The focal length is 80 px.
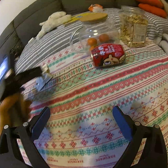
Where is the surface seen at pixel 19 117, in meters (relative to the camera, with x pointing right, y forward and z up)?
(-0.137, 0.118, -0.072)

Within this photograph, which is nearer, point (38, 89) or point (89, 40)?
point (89, 40)

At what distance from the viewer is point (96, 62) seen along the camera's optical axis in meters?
0.189

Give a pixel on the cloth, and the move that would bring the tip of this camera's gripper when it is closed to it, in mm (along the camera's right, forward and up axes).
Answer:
(96,103), offset (31, 48, -5)

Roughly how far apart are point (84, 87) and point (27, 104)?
0.158m

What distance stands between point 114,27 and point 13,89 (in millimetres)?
301

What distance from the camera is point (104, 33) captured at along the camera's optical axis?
7.38 inches

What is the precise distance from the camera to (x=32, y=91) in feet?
0.891

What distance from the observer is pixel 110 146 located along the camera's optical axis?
0.391 feet

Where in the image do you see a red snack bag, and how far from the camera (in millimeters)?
[109,55], 176 millimeters

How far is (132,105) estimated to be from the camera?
147 millimetres

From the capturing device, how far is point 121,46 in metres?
0.169

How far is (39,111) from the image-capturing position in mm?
218

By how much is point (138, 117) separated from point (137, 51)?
21.3cm

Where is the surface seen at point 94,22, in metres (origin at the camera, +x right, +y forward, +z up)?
(0.027, 0.162, 0.160)

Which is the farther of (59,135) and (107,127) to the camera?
(59,135)

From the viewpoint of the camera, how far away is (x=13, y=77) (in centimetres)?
12.2

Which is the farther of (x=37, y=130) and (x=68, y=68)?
(x=68, y=68)

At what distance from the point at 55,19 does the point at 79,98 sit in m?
0.539

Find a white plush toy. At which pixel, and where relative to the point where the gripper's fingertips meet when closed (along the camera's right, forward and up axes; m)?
[54,20], offset (-0.186, 0.253, 0.462)
